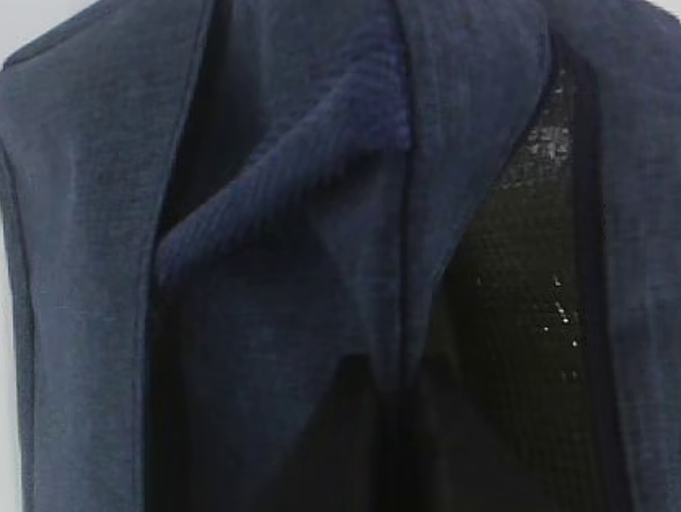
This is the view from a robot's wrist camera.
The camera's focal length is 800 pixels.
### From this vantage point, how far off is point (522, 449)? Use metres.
0.129 metres

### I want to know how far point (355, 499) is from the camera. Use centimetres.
8.1 centimetres

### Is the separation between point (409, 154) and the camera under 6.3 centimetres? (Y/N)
N

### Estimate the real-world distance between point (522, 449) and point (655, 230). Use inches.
1.6 inches

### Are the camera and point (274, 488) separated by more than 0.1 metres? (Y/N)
N

